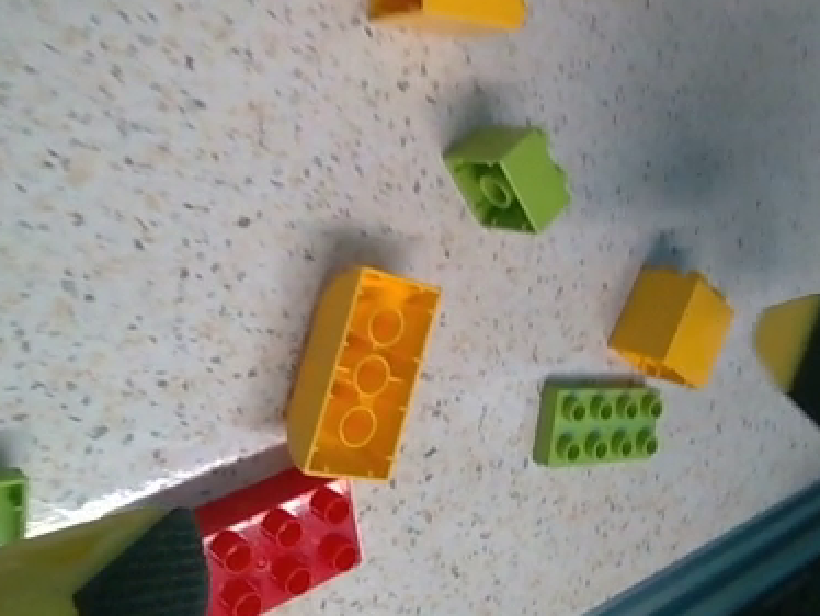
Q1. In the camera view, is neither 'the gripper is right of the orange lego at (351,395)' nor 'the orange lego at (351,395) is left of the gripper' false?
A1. yes

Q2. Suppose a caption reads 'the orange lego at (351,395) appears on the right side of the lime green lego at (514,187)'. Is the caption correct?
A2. no

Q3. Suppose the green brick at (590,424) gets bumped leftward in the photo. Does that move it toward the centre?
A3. yes

